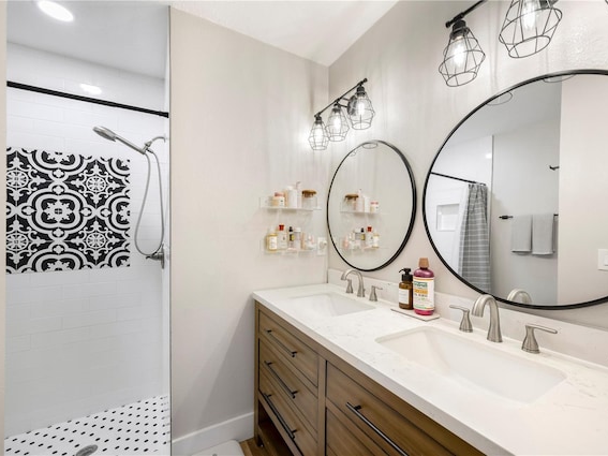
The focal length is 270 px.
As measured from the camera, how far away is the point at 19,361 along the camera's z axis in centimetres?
179

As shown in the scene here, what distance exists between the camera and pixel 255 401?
172cm

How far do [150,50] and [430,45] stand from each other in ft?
6.01

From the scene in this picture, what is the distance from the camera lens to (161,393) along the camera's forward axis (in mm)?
2178

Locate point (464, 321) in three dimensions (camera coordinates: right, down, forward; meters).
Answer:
(0.64, 0.37, 1.05)

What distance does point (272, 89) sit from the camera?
72.6 inches

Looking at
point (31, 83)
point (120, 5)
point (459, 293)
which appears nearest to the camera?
point (459, 293)

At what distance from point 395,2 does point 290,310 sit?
177 cm

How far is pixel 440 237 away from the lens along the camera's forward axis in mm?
1226

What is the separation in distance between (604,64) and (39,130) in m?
2.88

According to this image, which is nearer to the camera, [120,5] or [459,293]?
[459,293]

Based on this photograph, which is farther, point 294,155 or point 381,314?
point 294,155

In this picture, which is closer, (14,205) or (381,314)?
(381,314)

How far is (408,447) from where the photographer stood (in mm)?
666

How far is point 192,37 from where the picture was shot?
5.30 feet

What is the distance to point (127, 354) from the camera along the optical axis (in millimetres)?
2078

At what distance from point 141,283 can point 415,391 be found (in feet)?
7.08

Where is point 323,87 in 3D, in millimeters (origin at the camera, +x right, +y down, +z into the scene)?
(154, -1077, 2058)

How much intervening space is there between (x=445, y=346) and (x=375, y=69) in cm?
156

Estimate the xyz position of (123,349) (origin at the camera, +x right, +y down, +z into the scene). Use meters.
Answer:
(-1.34, 0.91, 2.07)

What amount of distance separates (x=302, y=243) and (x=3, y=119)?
150 centimetres

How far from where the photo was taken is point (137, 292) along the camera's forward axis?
214 centimetres

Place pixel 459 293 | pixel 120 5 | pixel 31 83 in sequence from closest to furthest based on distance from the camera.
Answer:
pixel 459 293
pixel 120 5
pixel 31 83
